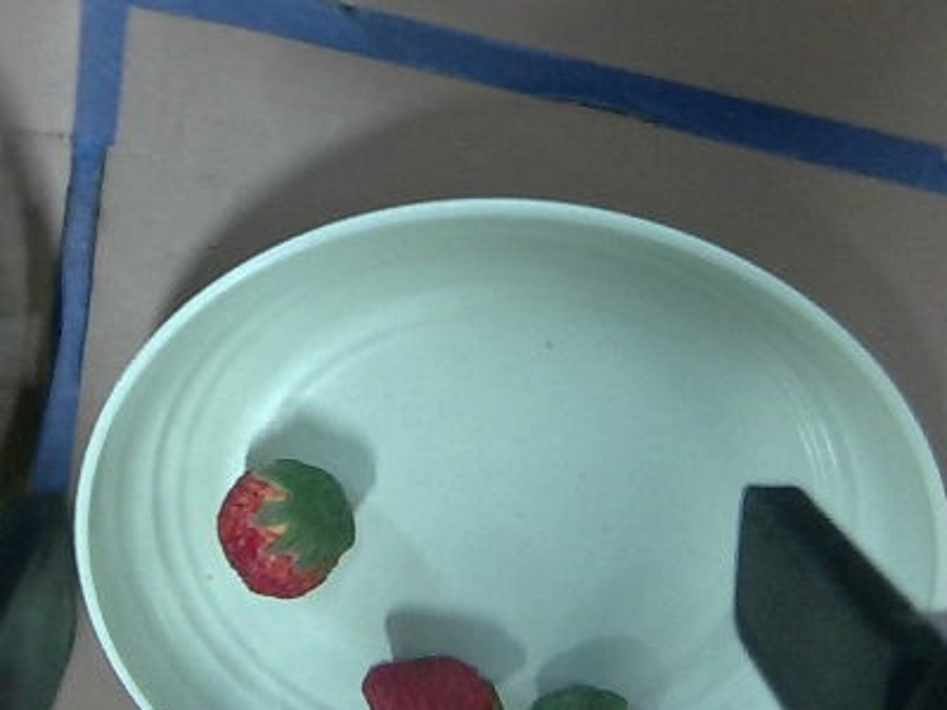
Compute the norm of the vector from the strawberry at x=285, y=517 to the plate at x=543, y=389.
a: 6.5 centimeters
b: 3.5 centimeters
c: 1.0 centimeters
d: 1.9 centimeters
a: 6.5 centimeters
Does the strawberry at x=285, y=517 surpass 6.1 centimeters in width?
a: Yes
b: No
b: No
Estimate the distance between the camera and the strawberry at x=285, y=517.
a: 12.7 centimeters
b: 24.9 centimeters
b: 24.9 centimeters
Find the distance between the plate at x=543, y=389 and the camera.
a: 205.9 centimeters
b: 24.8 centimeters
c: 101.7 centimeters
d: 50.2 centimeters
b: 24.8 centimeters
